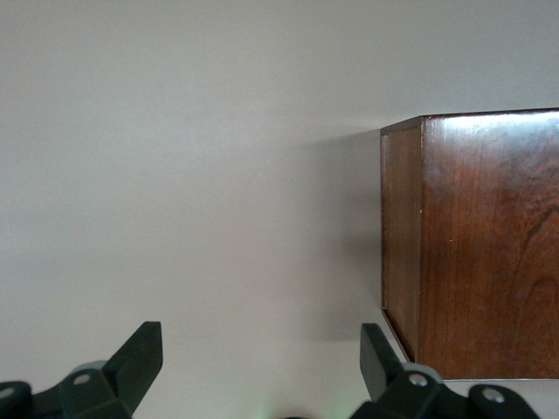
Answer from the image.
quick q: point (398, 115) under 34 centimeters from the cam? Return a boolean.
False
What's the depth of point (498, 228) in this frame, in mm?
407 millimeters.
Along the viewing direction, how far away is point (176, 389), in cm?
70.9 centimeters.
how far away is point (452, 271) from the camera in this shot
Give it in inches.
16.5 inches.
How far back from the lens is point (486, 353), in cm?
43.4 centimeters.
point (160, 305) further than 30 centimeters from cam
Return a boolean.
True
